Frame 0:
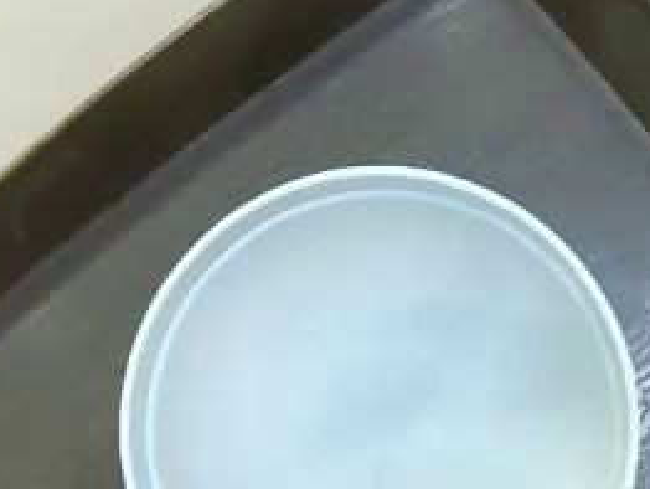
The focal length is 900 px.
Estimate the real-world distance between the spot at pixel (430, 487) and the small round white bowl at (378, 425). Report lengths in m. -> Taking depth into account, the spot at pixel (430, 487) and the small round white bowl at (378, 425) are 0.021 m apart.
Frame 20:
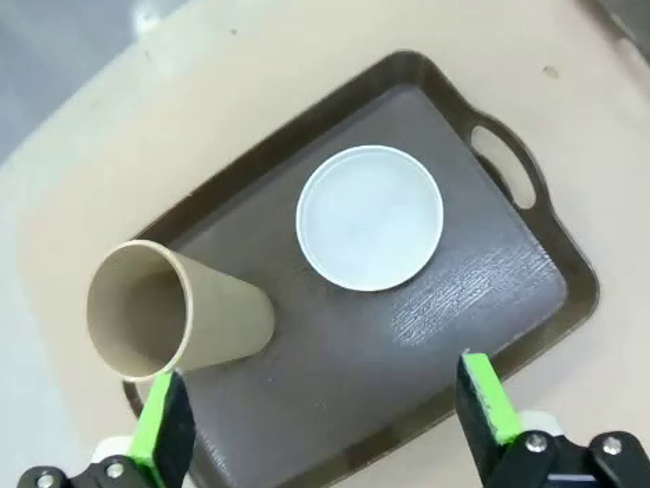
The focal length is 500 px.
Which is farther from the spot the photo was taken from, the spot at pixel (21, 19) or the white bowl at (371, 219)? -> Of the spot at pixel (21, 19) and the white bowl at (371, 219), the more remote from the camera is the spot at pixel (21, 19).
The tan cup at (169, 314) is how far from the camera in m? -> The camera's distance to the tan cup at (169, 314) comes out to 0.392 m.
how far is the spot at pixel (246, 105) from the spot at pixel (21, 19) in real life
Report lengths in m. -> From the spot at pixel (21, 19) to the spot at pixel (246, 105) it is 2.079 m.
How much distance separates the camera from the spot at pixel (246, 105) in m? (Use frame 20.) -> The spot at pixel (246, 105) has a depth from the camera of 0.484 m.
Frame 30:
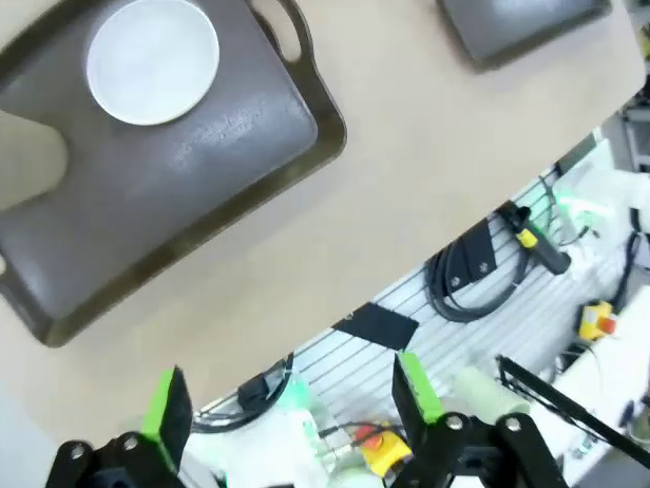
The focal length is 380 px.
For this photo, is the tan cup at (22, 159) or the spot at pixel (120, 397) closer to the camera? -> Of the tan cup at (22, 159) and the spot at pixel (120, 397), the lower depth value goes to the tan cup at (22, 159).
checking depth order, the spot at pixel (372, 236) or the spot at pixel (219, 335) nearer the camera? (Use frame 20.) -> For the spot at pixel (372, 236) versus the spot at pixel (219, 335), closer to the camera is the spot at pixel (219, 335).
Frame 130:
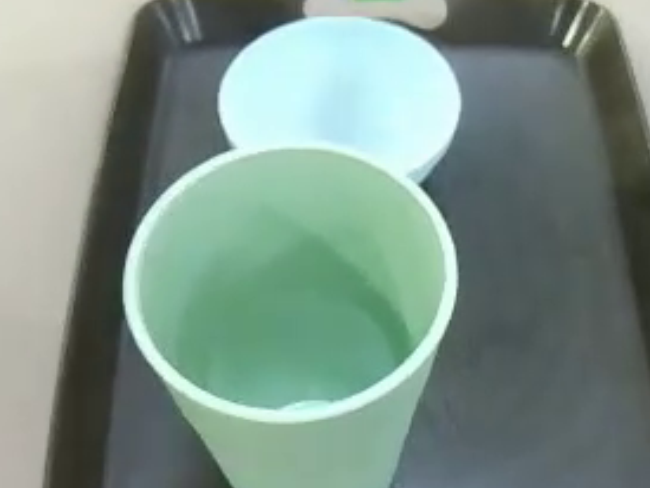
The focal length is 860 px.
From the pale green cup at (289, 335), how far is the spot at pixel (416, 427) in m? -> As the crow flies, the pale green cup at (289, 335) to the spot at pixel (416, 427) is 0.087 m.
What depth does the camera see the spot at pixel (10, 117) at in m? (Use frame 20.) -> The camera's distance to the spot at pixel (10, 117) comes out to 1.735 m.
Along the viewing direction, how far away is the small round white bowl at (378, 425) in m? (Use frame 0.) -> The small round white bowl at (378, 425) appears at a camera distance of 0.232 m.
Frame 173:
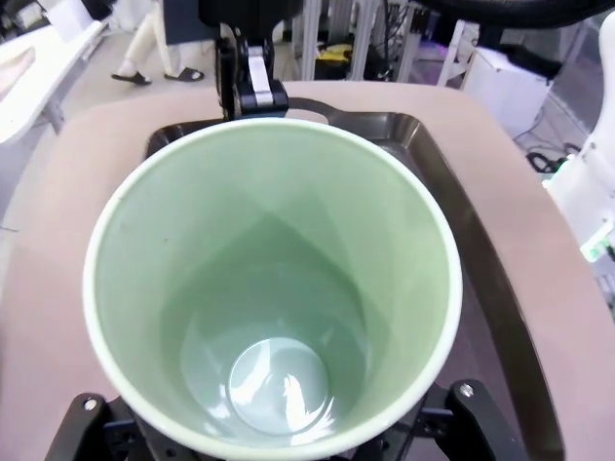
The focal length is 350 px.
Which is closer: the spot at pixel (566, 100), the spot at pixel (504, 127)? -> Of the spot at pixel (566, 100) and the spot at pixel (504, 127), the one in front from the camera's view is the spot at pixel (504, 127).
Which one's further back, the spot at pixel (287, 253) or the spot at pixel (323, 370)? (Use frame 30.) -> Measured from the camera, the farther of the spot at pixel (287, 253) and the spot at pixel (323, 370) is the spot at pixel (323, 370).
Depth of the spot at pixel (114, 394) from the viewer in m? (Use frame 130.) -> The spot at pixel (114, 394) sits 0.384 m from the camera.
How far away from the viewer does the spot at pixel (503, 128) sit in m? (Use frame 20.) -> Seen from the camera, the spot at pixel (503, 128) lies at a depth of 0.380 m.
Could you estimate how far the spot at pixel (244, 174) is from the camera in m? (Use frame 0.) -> The range from the camera to the spot at pixel (244, 174) is 0.269 m.
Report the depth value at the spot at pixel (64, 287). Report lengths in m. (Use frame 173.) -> The spot at pixel (64, 287) is at a depth of 0.248 m.
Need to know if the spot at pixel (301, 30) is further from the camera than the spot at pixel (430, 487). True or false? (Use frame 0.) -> True.
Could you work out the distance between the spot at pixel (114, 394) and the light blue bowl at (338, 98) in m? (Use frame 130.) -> The real-world distance between the spot at pixel (114, 394) and the light blue bowl at (338, 98) is approximately 0.179 m.
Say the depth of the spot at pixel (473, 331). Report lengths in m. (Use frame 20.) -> The camera sees the spot at pixel (473, 331) at a depth of 0.395 m.
